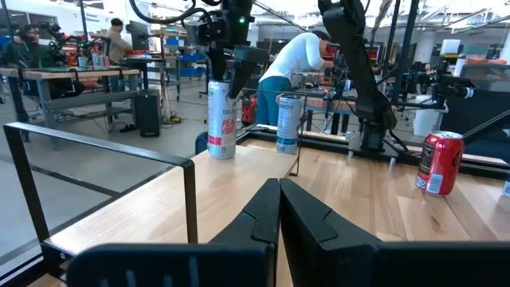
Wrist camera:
The white can located at (221, 116), the red can located at (443, 144): bigger?
A: the red can B: the white can
B: the white can
How wide does the white can located at (221, 116) measure?
A: 2.1 inches B: 1.1 inches C: 4.0 inches
A: 2.1 inches
